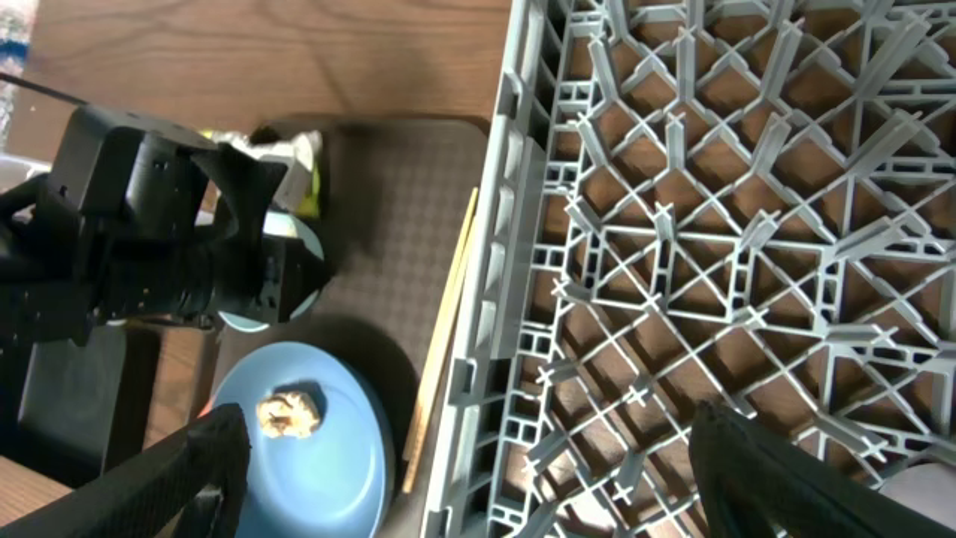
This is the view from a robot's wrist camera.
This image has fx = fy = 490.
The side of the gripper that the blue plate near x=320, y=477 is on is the left.
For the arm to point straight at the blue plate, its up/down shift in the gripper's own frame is 29.0 centimetres down.
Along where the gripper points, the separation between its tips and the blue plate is 25.2 centimetres.
